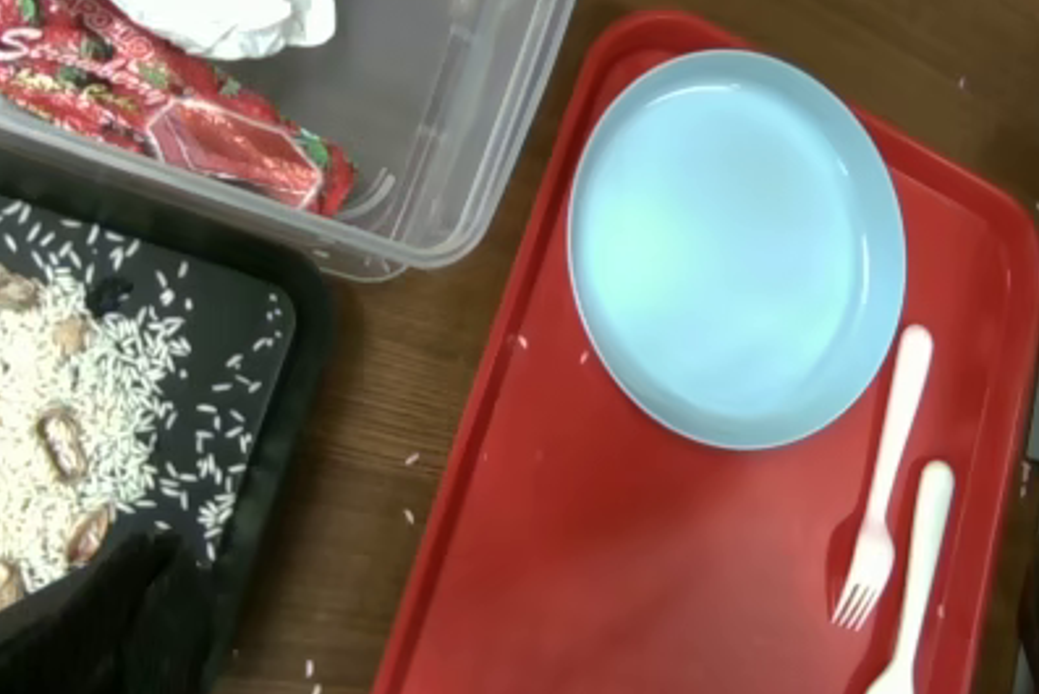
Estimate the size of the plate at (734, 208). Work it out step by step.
True span ≈ 18.3 cm
Edge pixels: (736, 53), (736, 446)
Span in the image = 446 - 53 = 393 px
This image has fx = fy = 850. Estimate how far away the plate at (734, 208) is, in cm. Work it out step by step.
Distance from the camera = focal length × true span / span in the image = 850 × 18.3 / 393 = 39.6 cm
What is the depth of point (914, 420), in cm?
44.7
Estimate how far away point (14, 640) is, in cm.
6.7
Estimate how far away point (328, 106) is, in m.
0.338
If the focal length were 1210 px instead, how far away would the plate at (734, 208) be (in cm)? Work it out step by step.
Distance from the camera = focal length × true span / span in the image = 1210 × 18.3 / 393 = 56.3 cm
